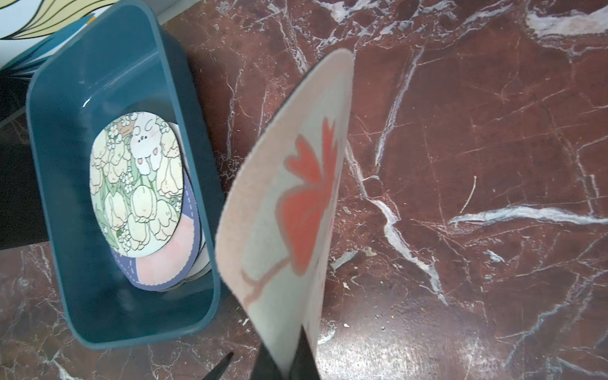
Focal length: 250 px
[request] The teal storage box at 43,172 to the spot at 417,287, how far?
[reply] 48.4cm
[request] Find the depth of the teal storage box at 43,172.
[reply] 31.7cm
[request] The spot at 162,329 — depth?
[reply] 26.7cm
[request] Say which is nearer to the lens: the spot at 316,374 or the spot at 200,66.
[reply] the spot at 316,374
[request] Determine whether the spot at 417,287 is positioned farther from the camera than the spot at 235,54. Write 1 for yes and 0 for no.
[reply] 0
